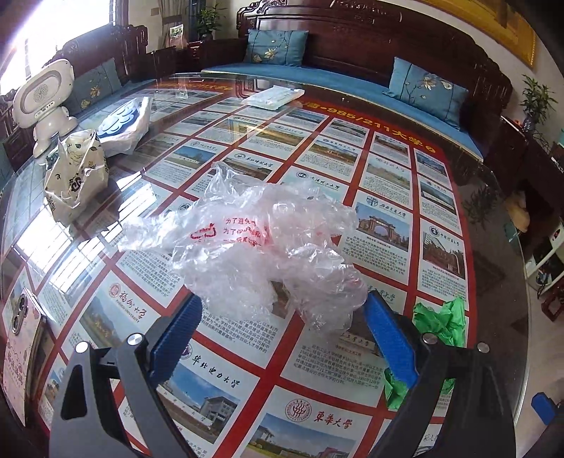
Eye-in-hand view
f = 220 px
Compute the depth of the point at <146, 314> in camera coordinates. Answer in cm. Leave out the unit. 12.9
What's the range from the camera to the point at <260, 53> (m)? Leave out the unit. 1.193
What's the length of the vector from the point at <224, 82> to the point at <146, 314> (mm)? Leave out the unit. 656
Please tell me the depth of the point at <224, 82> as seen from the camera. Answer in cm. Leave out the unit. 52.1
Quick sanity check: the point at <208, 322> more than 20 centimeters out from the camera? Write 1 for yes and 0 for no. 0
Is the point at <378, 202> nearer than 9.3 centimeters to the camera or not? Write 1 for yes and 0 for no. 0
